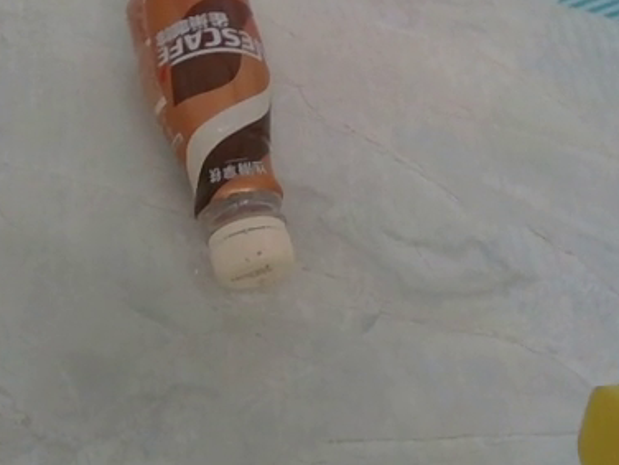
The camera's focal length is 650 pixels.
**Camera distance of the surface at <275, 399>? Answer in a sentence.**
Relative to the camera, the surface at <275, 399> sits at a depth of 244 mm.

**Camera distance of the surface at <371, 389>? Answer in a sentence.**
Relative to the camera, the surface at <371, 389> sits at a depth of 255 mm.

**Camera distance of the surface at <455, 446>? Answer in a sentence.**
Relative to the camera, the surface at <455, 446> sits at a depth of 250 mm.

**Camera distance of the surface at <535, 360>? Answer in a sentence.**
Relative to the camera, the surface at <535, 360> sits at a depth of 279 mm.

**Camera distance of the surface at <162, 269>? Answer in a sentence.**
Relative to the camera, the surface at <162, 269> sits at a depth of 263 mm.

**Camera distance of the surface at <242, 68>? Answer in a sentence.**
Relative to the camera, the surface at <242, 68> sits at a depth of 264 mm.

